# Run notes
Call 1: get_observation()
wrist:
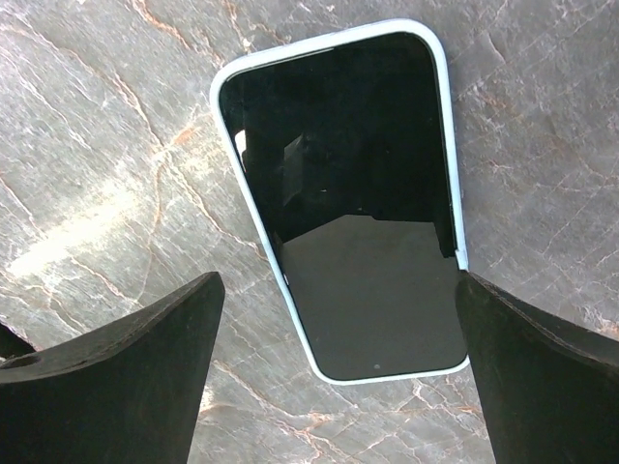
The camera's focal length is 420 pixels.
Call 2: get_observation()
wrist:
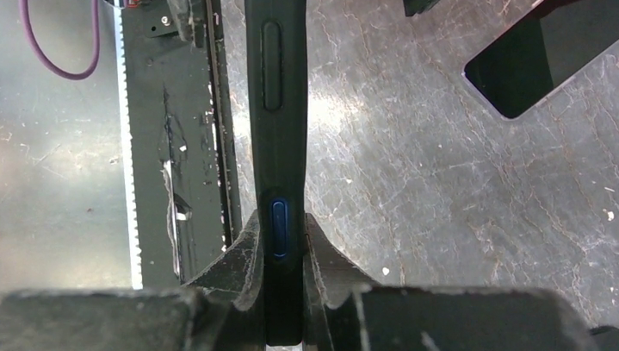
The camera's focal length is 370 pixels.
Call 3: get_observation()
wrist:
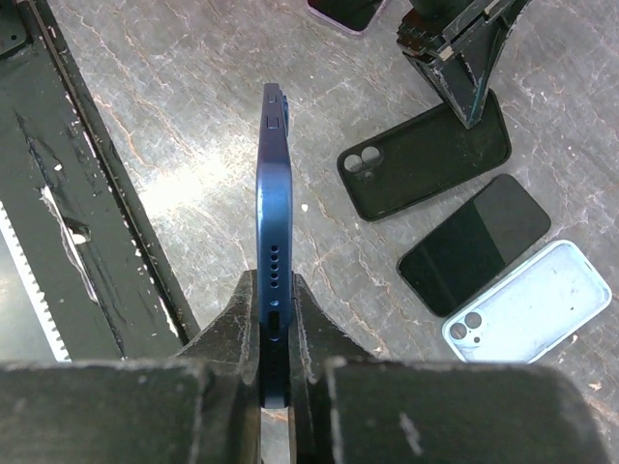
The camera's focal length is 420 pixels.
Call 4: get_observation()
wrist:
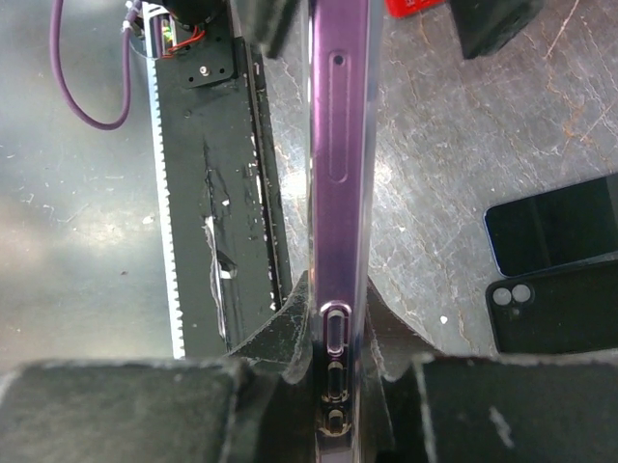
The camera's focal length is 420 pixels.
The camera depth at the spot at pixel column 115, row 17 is 550mm.
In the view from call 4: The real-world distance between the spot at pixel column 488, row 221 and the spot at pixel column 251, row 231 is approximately 249mm.
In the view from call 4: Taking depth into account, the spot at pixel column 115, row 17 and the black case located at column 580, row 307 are 632mm apart.
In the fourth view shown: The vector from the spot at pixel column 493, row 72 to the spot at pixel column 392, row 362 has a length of 416mm.
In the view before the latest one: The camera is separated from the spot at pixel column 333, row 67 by 434mm.
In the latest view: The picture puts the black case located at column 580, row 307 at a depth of 359mm.
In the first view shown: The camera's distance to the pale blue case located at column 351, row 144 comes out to 145mm.
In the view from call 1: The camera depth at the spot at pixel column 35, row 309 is 217mm.
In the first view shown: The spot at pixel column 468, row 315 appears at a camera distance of 131mm.
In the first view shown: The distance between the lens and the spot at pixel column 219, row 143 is 157mm.
